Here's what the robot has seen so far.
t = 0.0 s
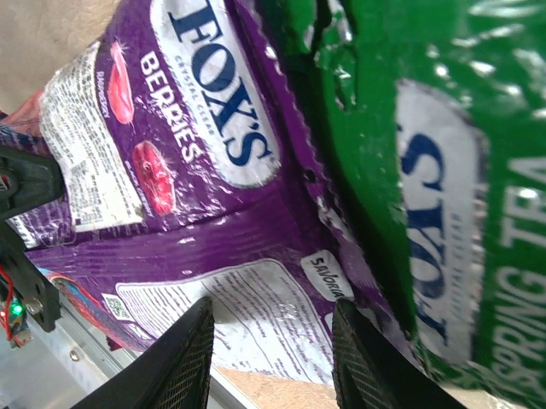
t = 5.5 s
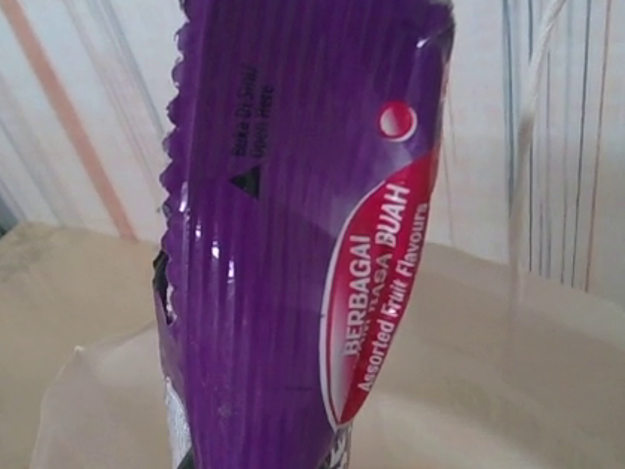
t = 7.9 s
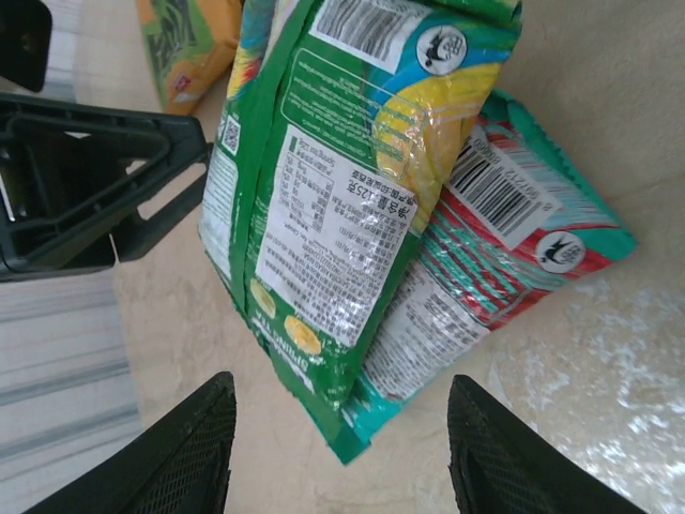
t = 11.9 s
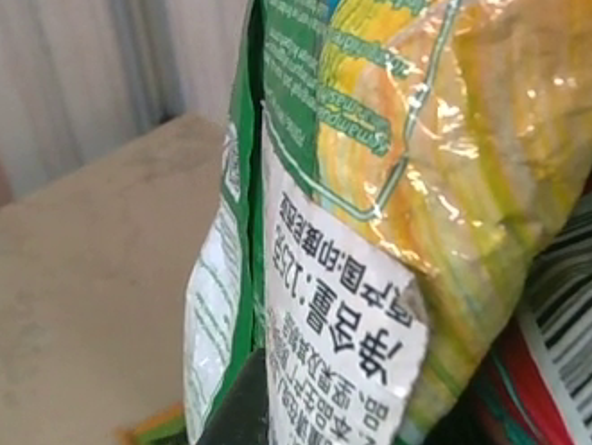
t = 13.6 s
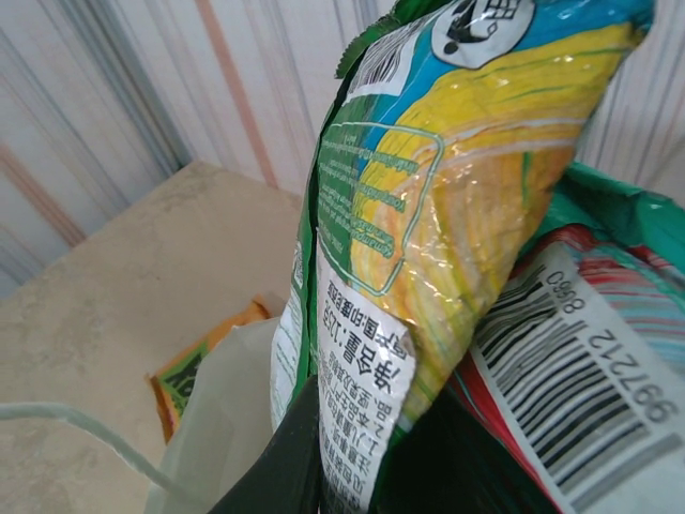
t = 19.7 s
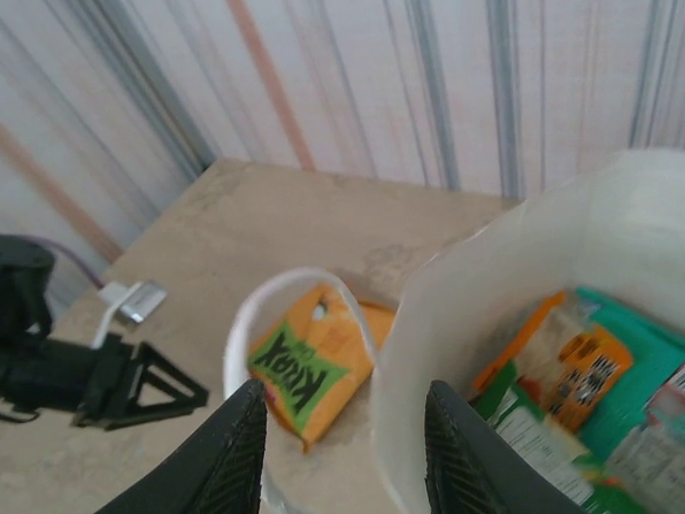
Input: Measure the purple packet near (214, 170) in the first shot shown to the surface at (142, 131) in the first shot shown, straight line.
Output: The purple packet near (214, 170) in the first shot shown and the surface at (142, 131) in the first shot shown are 0.023 m apart.
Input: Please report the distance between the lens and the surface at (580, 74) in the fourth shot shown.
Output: The z-distance from the camera to the surface at (580, 74) in the fourth shot shown is 0.054 m.
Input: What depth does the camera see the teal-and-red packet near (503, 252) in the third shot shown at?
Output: The estimated depth of the teal-and-red packet near (503, 252) in the third shot shown from the camera is 0.121 m.
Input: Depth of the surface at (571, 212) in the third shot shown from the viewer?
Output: The camera is separated from the surface at (571, 212) in the third shot shown by 0.114 m.
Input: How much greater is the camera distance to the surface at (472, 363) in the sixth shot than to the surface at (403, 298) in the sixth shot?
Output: Behind the surface at (403, 298) in the sixth shot, at a greater camera distance, sits the surface at (472, 363) in the sixth shot, by 0.129 m.
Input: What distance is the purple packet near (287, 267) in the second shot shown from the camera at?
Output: In camera coordinates, the purple packet near (287, 267) in the second shot shown has a depth of 0.066 m.
